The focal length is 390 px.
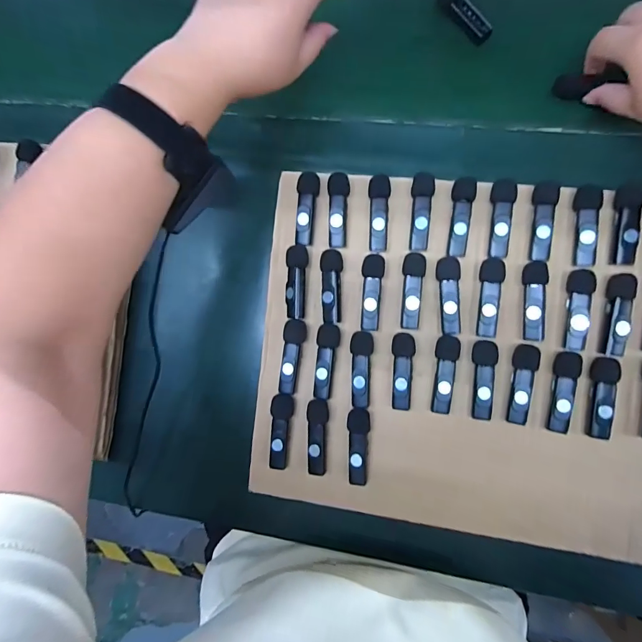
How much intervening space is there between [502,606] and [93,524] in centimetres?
110.1

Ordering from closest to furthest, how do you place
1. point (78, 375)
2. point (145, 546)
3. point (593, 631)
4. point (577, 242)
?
point (78, 375), point (577, 242), point (593, 631), point (145, 546)

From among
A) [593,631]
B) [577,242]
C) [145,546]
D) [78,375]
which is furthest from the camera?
[145,546]

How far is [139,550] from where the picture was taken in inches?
44.06

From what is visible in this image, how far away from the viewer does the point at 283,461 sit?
0.35m

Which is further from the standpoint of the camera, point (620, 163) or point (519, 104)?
point (519, 104)

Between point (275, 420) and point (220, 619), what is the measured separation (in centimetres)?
14.4

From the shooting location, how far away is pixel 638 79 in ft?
0.94

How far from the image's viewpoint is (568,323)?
314 mm

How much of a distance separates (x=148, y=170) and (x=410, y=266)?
0.21m

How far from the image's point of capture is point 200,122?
0.871ft

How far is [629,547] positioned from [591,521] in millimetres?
34

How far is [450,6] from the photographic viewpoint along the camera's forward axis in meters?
0.37

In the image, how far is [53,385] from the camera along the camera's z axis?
0.21 meters

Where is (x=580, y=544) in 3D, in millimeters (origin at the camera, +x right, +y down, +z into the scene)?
(209, 180, 316)

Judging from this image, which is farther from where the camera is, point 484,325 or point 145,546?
point 145,546

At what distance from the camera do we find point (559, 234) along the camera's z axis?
32.9cm

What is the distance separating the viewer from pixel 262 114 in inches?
15.65

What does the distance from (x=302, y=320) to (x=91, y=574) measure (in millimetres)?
1223

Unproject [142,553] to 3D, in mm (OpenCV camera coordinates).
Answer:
(-511, 663, 1119)

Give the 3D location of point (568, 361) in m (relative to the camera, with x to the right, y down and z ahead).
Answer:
(0.197, 0.032, 0.312)

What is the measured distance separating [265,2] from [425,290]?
23.6cm

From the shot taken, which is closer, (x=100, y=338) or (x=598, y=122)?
(x=100, y=338)
